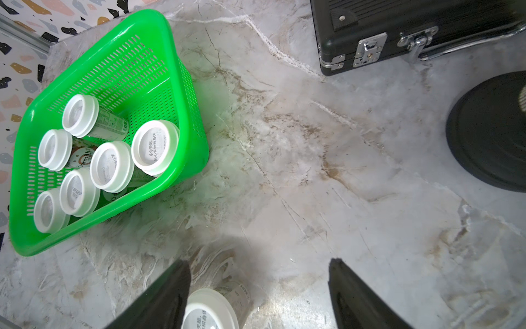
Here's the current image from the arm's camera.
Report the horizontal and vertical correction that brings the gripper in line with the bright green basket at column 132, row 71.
Left by 237 millimeters; up by 77 millimeters.

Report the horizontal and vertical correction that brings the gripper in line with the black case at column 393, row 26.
Right by 135 millimeters; up by 120 millimeters.

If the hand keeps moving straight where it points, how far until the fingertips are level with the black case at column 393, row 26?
163 millimeters.

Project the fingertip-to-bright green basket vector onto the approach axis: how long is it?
310 millimeters.

